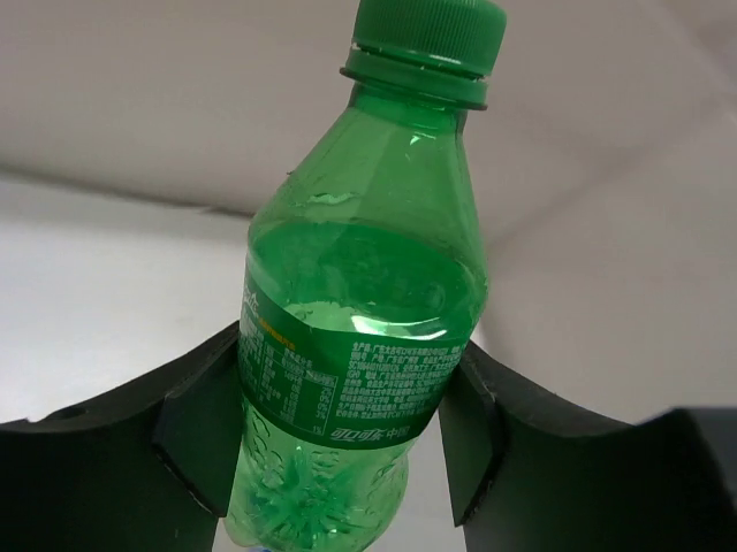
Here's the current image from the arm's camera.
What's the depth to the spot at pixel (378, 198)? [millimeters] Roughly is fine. 84
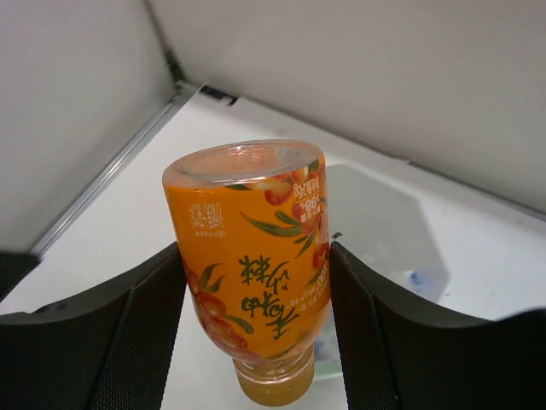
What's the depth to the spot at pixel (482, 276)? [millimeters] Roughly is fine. 567
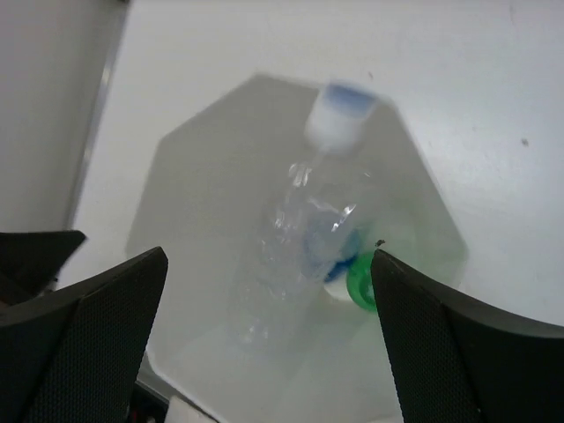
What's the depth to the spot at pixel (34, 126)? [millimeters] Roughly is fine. 662
